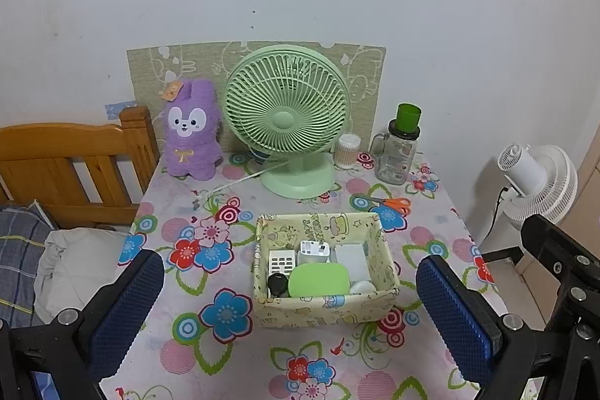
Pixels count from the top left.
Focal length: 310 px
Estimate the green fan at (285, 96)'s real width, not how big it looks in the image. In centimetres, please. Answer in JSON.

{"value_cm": 21.3}

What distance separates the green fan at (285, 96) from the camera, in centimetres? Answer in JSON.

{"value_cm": 46.2}

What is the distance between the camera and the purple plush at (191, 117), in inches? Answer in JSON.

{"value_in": 24.9}

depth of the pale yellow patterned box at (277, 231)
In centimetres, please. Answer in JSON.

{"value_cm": 49.0}

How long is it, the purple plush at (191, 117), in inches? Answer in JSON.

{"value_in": 8.6}

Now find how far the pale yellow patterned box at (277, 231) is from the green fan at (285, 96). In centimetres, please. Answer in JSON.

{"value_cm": 21.5}

